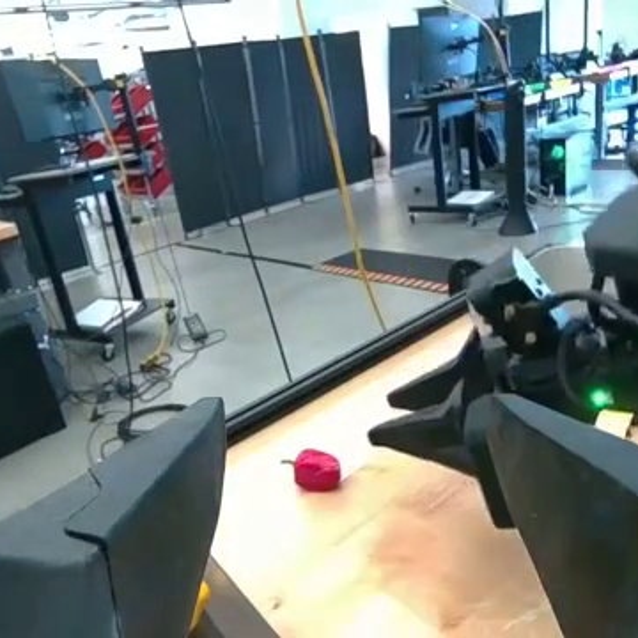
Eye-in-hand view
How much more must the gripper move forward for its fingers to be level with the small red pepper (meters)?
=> 0.273 meters
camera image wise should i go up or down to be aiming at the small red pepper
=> down
